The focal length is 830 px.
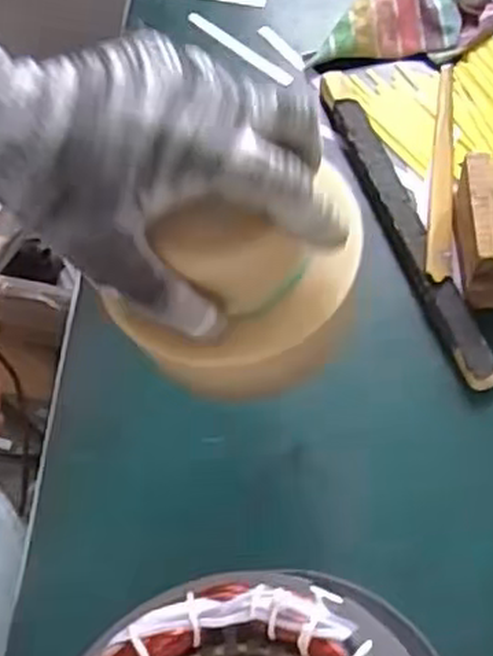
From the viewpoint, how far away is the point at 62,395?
49.8cm

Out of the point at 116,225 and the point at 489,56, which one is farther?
the point at 489,56

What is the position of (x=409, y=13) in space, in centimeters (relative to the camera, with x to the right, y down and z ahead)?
(12.9, -25.1, 63.0)

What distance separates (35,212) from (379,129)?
357 mm

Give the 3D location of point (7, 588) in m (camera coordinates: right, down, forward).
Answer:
(-0.151, 0.165, 0.579)

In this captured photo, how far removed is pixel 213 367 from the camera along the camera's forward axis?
343 millimetres

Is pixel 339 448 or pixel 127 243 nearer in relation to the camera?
pixel 127 243

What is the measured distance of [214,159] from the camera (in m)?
0.30

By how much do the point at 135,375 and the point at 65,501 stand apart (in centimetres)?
7.9

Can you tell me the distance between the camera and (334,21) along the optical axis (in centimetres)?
63.4

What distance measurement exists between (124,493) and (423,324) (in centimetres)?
21.4

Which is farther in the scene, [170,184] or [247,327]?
[247,327]

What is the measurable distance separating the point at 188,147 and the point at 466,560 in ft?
1.00

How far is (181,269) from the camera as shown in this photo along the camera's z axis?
317 mm

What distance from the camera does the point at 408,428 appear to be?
1.690 feet

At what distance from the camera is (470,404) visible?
52.0 centimetres

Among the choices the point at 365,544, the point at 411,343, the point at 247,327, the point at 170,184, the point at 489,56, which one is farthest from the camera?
the point at 489,56

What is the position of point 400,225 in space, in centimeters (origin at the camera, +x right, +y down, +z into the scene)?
(10.6, -7.0, 56.0)

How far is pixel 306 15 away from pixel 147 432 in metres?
0.36

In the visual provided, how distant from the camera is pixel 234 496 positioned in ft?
1.64

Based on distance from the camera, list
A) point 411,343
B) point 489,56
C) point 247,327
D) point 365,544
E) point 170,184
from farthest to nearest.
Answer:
point 489,56 → point 411,343 → point 365,544 → point 247,327 → point 170,184

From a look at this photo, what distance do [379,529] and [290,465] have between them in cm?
6.3

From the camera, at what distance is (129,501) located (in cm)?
49.8
